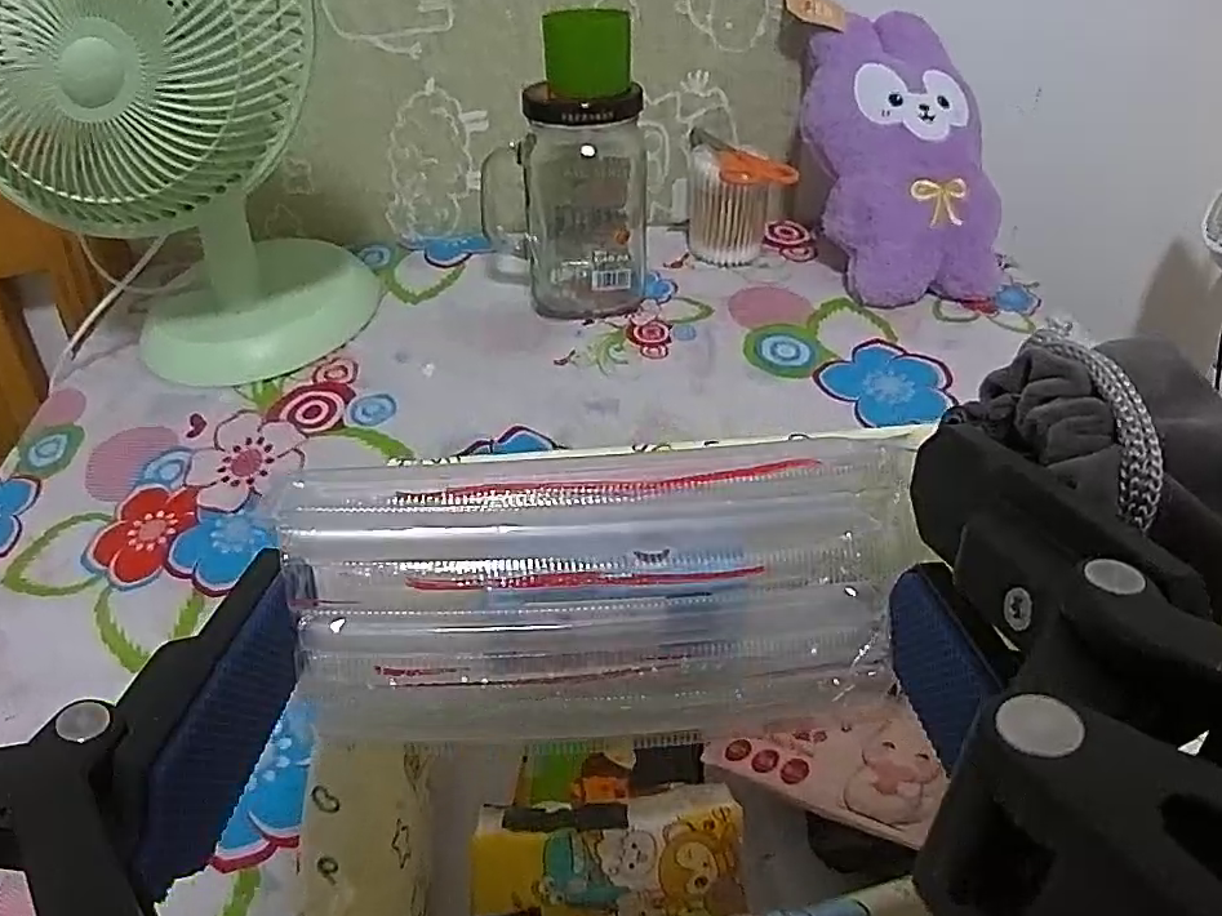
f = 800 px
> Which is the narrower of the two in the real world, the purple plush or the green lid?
the green lid
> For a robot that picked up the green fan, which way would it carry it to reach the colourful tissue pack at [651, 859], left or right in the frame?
right
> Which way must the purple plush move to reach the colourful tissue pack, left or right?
left
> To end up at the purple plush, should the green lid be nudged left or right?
right
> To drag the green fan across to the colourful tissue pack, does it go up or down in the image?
down
